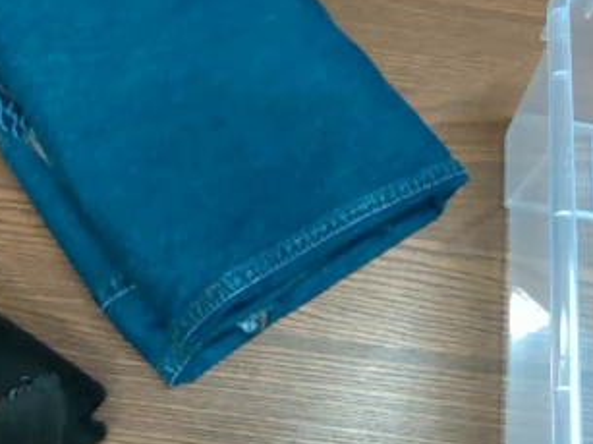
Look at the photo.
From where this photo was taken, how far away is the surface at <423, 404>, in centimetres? 38.2 cm
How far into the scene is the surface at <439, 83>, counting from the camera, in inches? 18.3 in
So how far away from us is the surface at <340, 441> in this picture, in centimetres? 37.4 cm
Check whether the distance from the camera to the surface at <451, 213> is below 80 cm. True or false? true
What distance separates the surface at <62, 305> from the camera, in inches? 15.7 in
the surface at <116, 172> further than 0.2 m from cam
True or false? true
